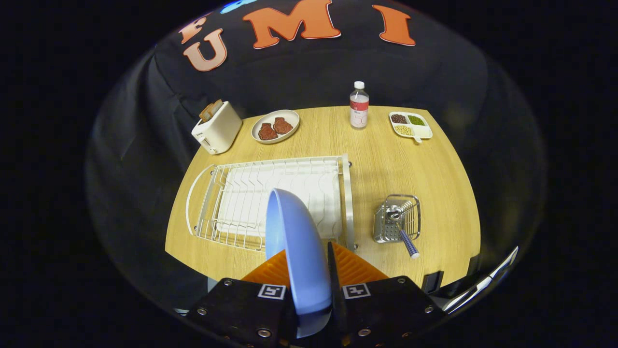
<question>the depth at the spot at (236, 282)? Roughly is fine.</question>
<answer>7 cm</answer>
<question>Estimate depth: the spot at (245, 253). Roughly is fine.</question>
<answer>35 cm</answer>
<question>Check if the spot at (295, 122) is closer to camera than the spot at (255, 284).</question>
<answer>no</answer>
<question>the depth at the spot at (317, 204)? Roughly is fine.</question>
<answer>38 cm</answer>
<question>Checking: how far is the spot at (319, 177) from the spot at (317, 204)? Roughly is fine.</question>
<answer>8 cm</answer>
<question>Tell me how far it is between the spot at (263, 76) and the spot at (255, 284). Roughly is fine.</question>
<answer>76 cm</answer>
